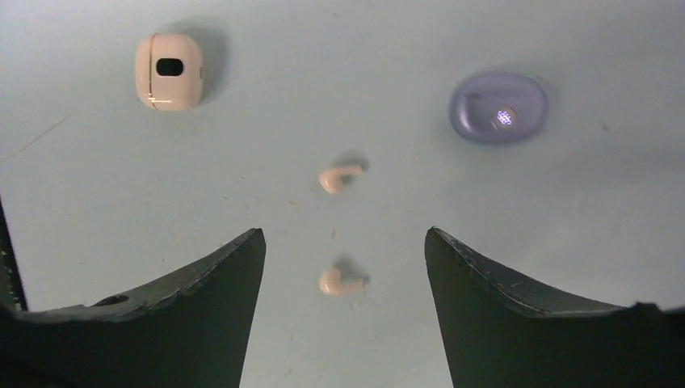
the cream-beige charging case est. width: 4.5cm
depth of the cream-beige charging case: 23.6cm
